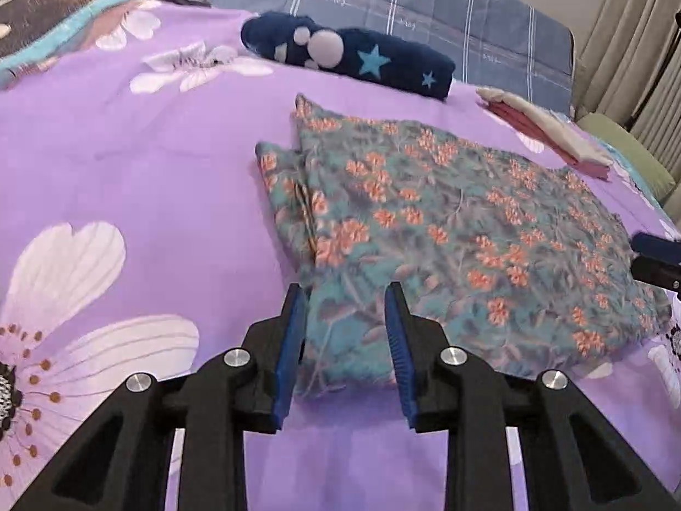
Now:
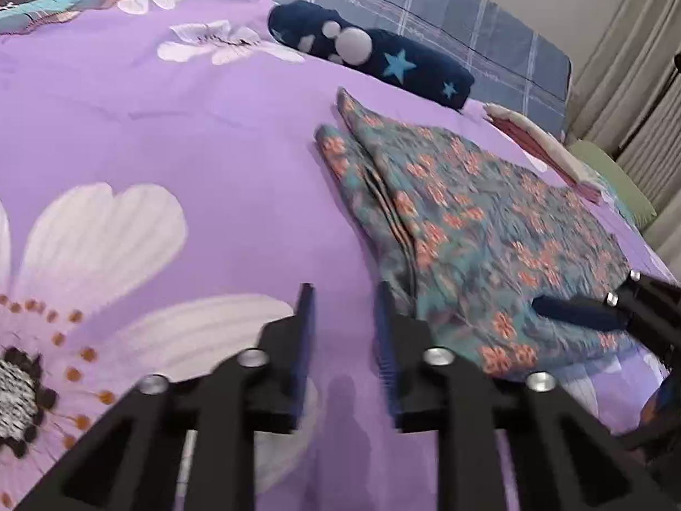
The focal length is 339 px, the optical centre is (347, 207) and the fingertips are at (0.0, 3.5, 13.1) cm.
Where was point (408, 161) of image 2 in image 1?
[351, 160]
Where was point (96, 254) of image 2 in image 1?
[57, 285]
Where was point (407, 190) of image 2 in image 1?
[329, 189]
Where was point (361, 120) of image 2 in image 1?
[307, 126]
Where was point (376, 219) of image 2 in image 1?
[294, 233]
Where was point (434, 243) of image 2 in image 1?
[350, 242]
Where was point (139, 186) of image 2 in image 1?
[92, 224]
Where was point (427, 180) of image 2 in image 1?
[366, 177]
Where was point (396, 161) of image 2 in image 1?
[331, 162]
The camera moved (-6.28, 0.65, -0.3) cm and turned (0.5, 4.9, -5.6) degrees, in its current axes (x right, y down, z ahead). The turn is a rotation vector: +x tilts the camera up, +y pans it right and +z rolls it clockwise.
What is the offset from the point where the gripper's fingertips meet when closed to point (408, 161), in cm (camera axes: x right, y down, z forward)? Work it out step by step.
In image 1: (351, 160)
Lens distortion: small
Corrected for the turn = (351, 160) rotated by (-0.5, -4.9, 5.6) degrees = (326, 162)
Disparity in x = 326 − 408 = -82 px
Pixels from centre = 326 − 347 = -21 px
Depth = (focal length × move right − pixels from centre × move ahead) / disparity = (339 × (-6.28) − (-21) × (-0.3)) / (-82) = (-2128.92 − 6.3) / (-82) = -2135.22 / (-82) = 26.0 cm
Right of the camera = (x − centre x) × depth / focal length = (408 − 347) × 26.0 / 339 = 4.7 cm
Down from the camera = (y − centre y) × depth / focal length = (161 − 207) × 26.0 / 339 = -3.5 cm
From the fingertips = (right, down, depth) − fingertips = (4.7, -3.5, 26.0) − (0.0, 3.5, 13.1) = (4.7, -7.0, 12.9) cm
Between the fingers? no
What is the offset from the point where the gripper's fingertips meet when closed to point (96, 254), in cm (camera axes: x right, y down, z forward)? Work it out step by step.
In image 1: (57, 285)
Lens distortion: too large to triangulate
Estimated depth ≈ 12.0 cm
Right of the camera ≈ -11.3 cm
Down from the camera ≈ 2.1 cm
From the fingertips = (right, down, depth) − fingertips = (-11.3, 2.1, 12.0) − (0.0, 3.5, 13.1) = (-11.3, -1.4, -1.1) cm
Between the fingers? no
